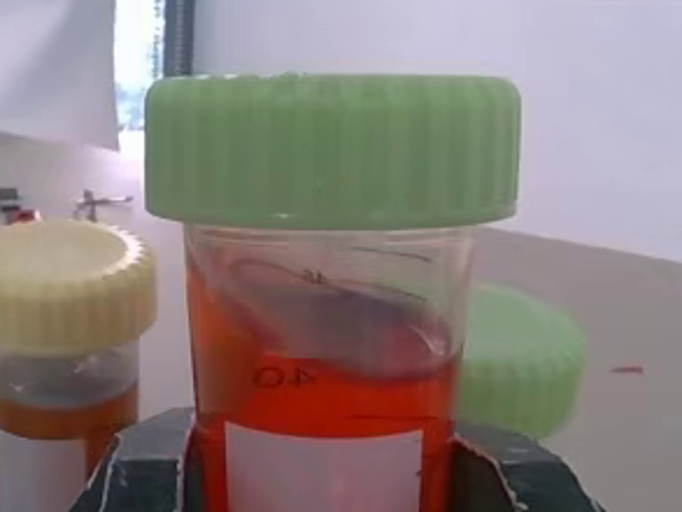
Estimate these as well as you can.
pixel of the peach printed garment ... not in the image
pixel of the green cap ... (x=334, y=154)
point (x=268, y=508) depth ... 79 millimetres
nearer item, point (x=222, y=413) vs point (x=489, y=401) ... point (x=222, y=413)
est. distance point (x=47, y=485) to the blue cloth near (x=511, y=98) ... not in view
